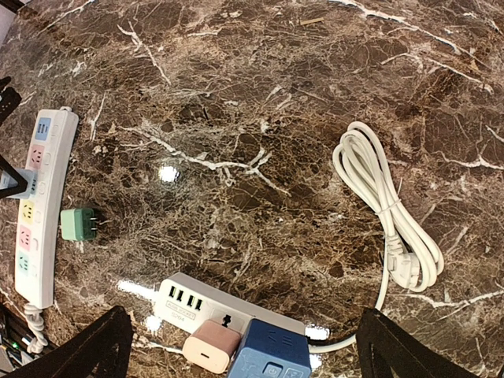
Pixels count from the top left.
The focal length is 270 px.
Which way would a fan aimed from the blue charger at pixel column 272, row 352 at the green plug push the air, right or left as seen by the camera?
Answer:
left
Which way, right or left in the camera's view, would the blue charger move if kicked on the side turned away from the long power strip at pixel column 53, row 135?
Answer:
left
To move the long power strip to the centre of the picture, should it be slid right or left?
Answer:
right
